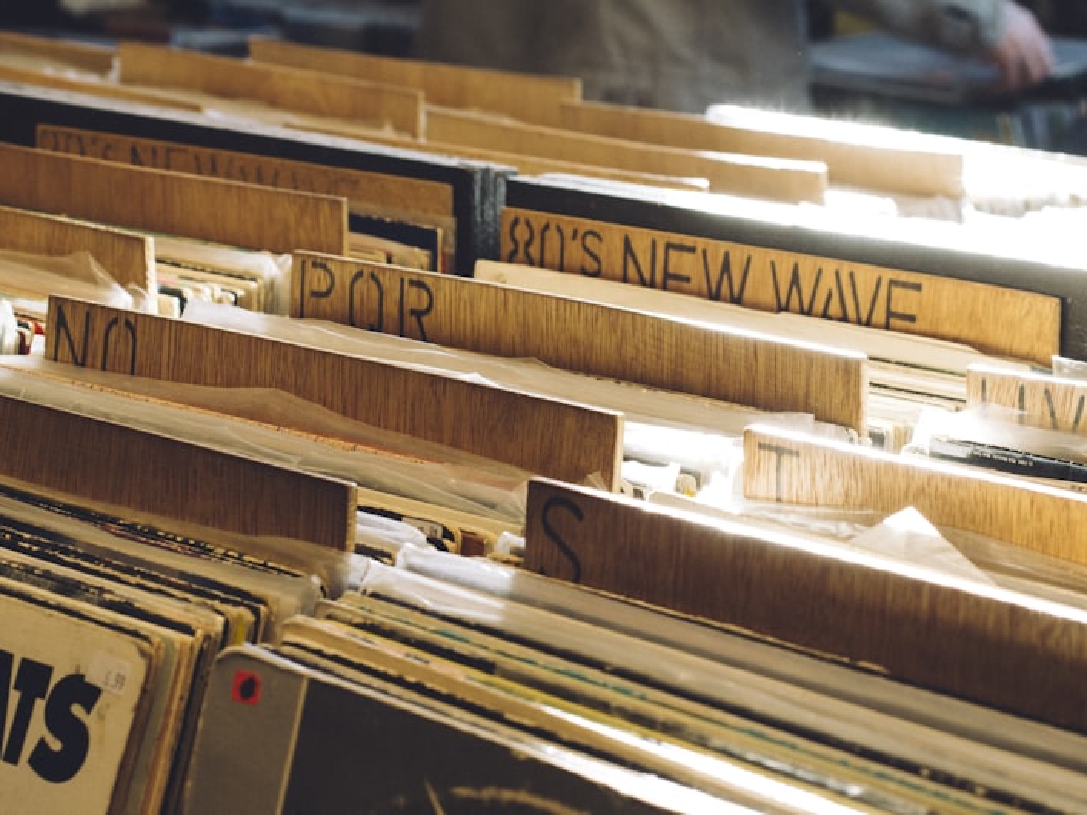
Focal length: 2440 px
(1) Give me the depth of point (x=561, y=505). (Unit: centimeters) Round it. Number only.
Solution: 112
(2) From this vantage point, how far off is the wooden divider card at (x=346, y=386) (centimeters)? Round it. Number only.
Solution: 126
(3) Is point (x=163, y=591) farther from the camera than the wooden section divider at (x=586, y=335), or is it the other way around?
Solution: wooden section divider at (x=586, y=335)
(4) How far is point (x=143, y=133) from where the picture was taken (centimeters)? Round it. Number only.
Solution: 161
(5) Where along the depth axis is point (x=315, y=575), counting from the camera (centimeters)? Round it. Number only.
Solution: 114
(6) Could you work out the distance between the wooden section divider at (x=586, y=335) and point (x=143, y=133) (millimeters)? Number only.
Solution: 429
